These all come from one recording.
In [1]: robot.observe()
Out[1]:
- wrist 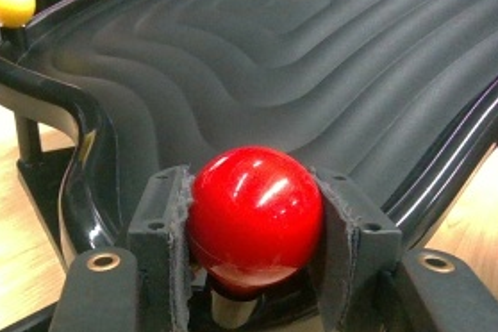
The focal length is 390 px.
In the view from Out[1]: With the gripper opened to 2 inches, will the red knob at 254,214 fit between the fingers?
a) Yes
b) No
a)
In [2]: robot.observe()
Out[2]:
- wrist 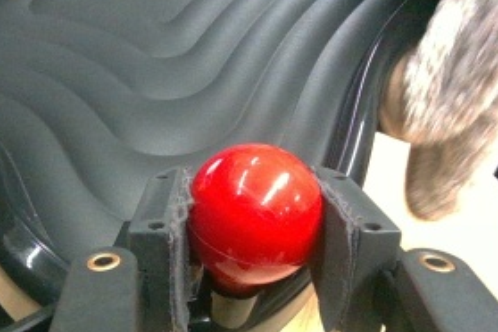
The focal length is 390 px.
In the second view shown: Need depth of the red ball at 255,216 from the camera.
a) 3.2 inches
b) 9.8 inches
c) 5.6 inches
a)
